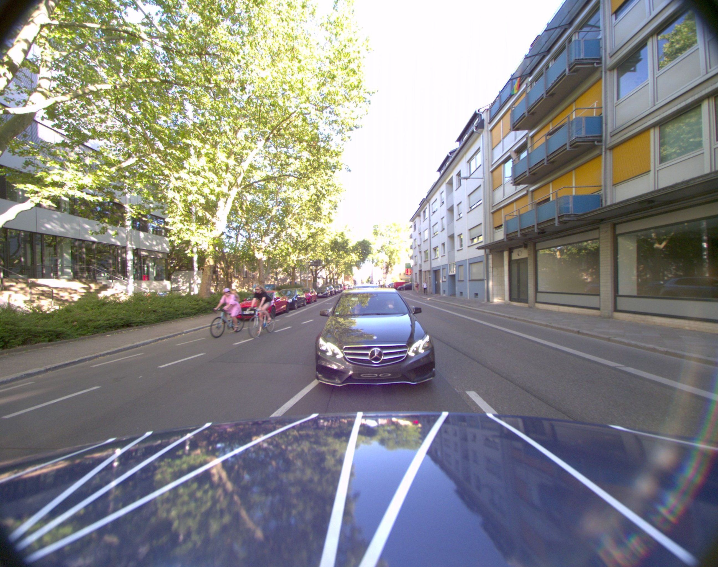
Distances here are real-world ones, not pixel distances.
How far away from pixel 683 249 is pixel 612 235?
27.6ft

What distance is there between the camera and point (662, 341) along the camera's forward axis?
20.7ft

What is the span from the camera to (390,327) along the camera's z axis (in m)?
4.26

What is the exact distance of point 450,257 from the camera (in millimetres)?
25472

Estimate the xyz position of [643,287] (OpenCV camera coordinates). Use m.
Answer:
(14.33, 0.06, 12.75)

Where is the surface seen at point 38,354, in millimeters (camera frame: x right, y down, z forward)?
(-8507, 1790, 6655)

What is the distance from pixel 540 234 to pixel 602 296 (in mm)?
3132

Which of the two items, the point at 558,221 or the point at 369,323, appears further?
the point at 558,221

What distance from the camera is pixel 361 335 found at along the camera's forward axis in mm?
4029

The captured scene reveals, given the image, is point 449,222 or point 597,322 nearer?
point 597,322

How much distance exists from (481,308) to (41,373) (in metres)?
17.0

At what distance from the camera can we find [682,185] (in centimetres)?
693

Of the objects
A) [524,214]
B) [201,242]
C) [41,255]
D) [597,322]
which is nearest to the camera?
[597,322]

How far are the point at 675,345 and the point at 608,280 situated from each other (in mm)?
3618

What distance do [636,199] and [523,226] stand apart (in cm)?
364

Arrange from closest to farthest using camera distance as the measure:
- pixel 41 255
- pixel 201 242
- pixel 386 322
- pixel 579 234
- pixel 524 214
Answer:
pixel 386 322
pixel 579 234
pixel 201 242
pixel 524 214
pixel 41 255

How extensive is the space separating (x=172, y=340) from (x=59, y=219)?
1867cm

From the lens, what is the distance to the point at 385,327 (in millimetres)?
4286

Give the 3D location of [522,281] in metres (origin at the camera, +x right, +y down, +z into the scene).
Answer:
(8.99, -0.23, 13.96)

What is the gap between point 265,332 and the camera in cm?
841

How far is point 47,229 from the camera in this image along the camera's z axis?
677 inches

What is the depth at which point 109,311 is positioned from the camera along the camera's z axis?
9.12 metres

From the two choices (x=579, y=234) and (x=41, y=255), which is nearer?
(x=579, y=234)
